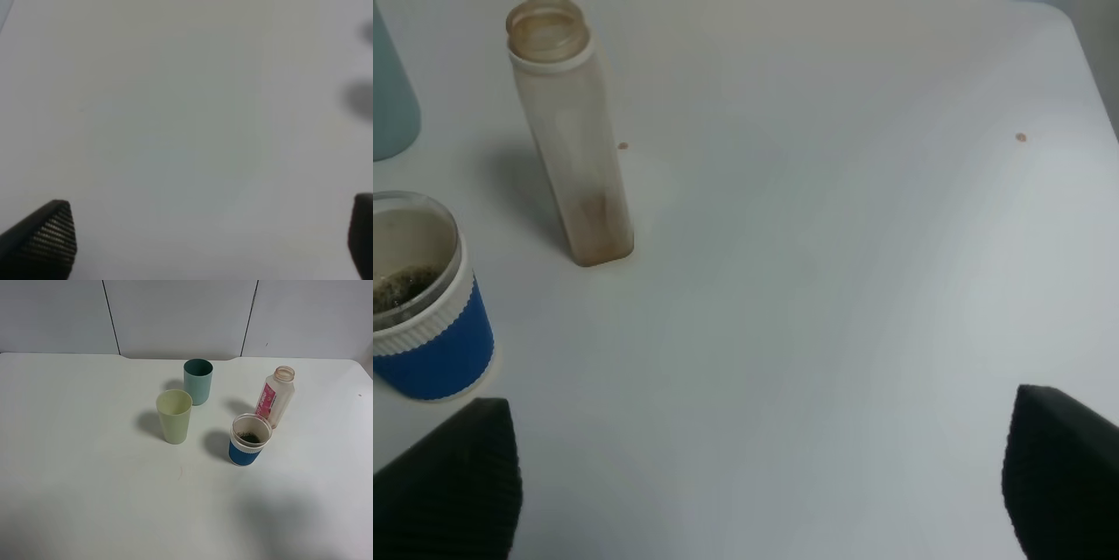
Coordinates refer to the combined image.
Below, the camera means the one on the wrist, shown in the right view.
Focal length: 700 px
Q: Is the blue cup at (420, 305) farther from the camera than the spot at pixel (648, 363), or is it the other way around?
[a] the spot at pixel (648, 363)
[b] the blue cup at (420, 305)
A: a
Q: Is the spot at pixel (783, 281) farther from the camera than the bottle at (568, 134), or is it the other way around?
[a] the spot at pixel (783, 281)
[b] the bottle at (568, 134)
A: a
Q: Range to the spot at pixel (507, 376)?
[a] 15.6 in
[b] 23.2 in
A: a
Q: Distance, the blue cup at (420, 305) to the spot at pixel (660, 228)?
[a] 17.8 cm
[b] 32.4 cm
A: a
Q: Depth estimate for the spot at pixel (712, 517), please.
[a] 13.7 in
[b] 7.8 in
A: a
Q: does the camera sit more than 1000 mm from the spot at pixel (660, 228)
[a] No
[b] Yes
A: a
